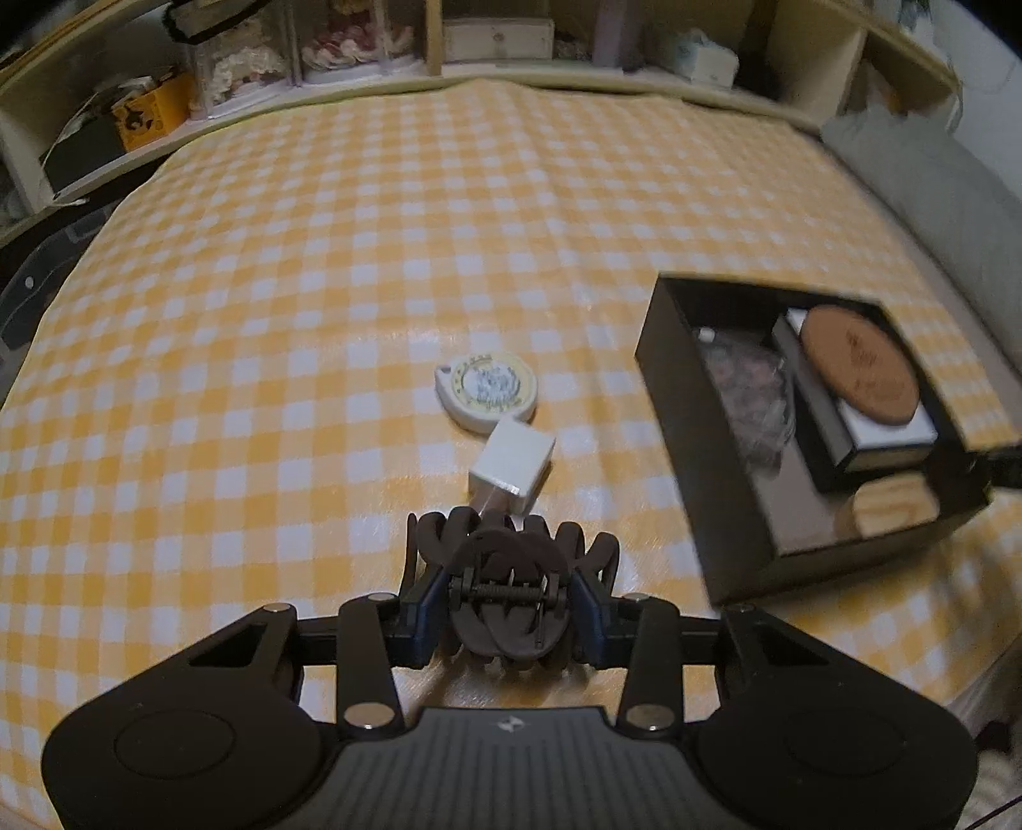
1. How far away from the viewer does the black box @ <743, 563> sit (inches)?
About 7.5 in.
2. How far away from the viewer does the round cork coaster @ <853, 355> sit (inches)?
About 9.5 in.
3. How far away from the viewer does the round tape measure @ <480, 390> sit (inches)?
About 10.3 in.
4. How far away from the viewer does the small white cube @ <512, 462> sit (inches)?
About 9.3 in.
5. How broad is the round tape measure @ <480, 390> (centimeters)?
About 5.5 cm.
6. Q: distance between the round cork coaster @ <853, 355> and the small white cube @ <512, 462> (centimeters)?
About 22.9 cm.
